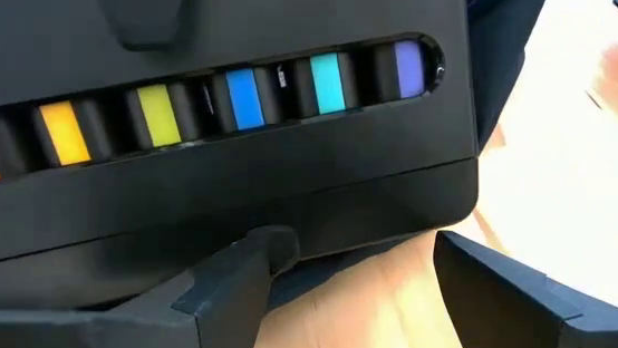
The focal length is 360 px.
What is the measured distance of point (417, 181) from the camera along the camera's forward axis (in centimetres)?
9.7

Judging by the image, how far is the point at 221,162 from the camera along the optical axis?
91 mm

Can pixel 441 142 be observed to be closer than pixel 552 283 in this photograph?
No

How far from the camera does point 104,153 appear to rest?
8.8 centimetres

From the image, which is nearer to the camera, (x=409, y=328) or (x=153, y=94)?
(x=153, y=94)

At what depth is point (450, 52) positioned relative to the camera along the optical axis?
0.088m

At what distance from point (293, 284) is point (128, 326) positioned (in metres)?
0.081

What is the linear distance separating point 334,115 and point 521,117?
10.8 centimetres

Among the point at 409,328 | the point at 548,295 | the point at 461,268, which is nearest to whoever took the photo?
the point at 548,295

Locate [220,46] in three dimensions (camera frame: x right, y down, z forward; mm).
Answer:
(-20, -28, 82)

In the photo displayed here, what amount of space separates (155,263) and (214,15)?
0.067 meters

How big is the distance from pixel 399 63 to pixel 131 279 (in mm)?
92

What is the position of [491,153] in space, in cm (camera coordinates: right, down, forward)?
(7.6, -0.9, 14.7)

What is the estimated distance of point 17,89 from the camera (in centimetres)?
8.0

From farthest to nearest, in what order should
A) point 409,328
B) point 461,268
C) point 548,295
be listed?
point 409,328 > point 461,268 > point 548,295

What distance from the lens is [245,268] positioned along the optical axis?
79 millimetres

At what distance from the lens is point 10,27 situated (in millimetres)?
77

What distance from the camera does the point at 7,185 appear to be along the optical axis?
0.286 ft

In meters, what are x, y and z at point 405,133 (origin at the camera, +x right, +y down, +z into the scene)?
(0.025, -0.010, 0.093)

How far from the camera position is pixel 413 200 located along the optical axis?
100mm

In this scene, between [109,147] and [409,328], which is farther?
[409,328]

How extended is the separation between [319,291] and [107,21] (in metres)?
0.098

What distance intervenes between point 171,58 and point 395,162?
5.9 centimetres
